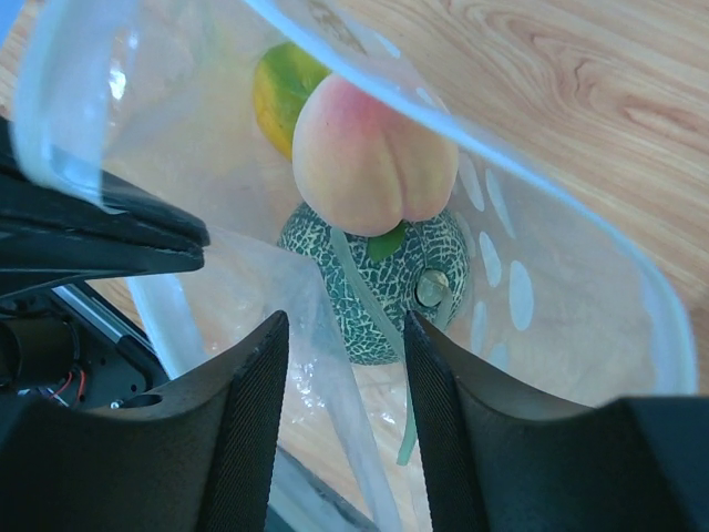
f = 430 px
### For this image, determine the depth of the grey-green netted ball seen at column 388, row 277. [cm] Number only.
21.1

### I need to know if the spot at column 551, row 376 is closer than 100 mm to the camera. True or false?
false

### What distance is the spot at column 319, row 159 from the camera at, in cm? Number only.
17.3

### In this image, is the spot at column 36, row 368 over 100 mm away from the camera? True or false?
true

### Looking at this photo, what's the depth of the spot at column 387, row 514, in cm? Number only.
32.4

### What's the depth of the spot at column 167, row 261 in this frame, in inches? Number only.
3.8

